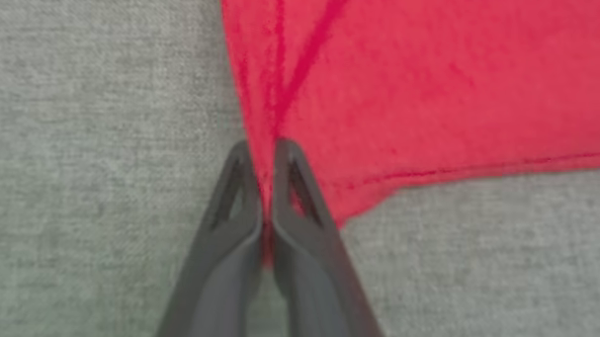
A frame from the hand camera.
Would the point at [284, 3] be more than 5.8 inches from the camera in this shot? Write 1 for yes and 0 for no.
0
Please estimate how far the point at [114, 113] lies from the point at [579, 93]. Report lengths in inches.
They're about 4.4 inches apart.
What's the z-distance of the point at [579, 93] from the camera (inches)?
4.7 inches or so.
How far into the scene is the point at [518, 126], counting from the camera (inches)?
I'd estimate 4.6 inches.
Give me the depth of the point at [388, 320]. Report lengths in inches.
The point at [388, 320] sits about 4.2 inches away.
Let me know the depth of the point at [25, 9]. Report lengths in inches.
Estimated at 4.4 inches.
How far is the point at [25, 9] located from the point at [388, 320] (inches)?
Straight line: 4.3 inches.
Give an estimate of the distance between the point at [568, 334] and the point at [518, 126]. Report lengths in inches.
Somewhere around 1.8 inches.
